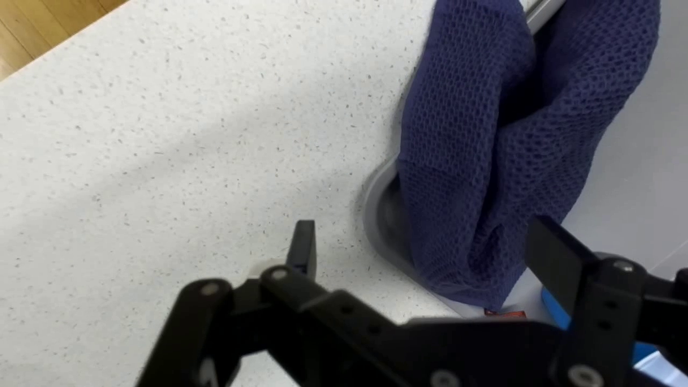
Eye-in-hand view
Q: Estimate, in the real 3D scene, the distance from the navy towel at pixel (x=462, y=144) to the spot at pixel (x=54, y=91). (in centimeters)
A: about 27.6cm
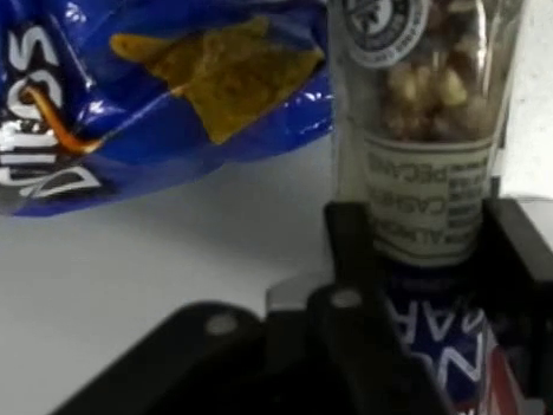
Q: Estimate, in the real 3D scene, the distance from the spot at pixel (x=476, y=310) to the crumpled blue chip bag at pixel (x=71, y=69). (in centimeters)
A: about 11.9cm
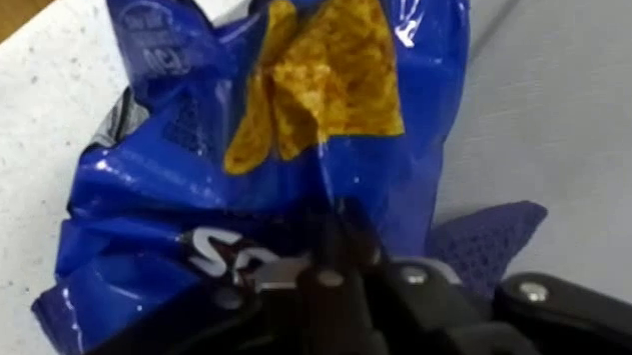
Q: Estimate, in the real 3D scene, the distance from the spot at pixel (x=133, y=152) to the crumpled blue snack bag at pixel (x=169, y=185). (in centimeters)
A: about 1.1cm
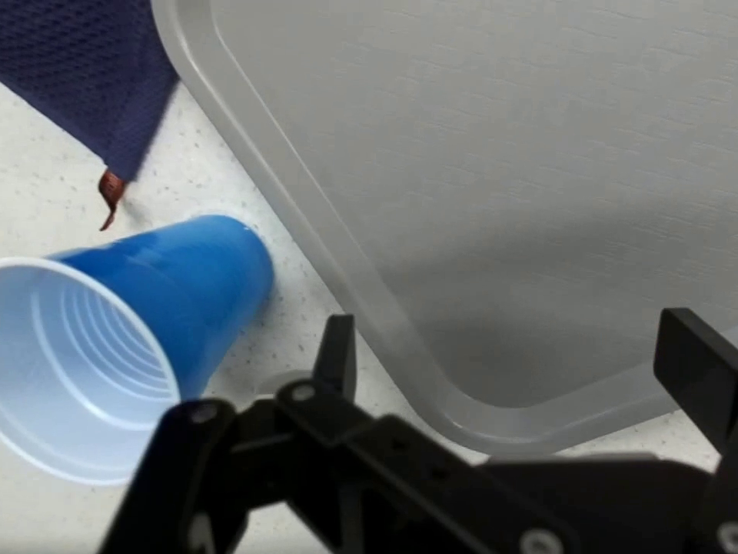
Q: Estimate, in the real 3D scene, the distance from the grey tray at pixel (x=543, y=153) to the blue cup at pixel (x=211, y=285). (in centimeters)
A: about 15.3cm
